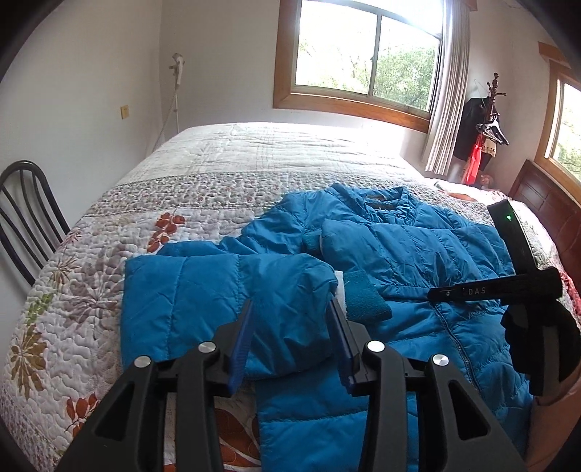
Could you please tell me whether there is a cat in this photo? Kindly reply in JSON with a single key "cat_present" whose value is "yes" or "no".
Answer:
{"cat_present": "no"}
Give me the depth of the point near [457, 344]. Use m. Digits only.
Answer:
0.187
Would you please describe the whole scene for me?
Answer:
This is a bedroom with pale walls and wood-framed windows, and a bed covered in a light sheet with a leafy, floral pattern. Blue fabric items are spread across the bed, with black gripper parts reaching over them. A dark chair stands at the left, and some items hang in the background at the right.
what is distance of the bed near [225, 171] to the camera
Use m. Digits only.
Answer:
0.531
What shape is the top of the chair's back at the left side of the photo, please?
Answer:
Curved, like a rounded arch.
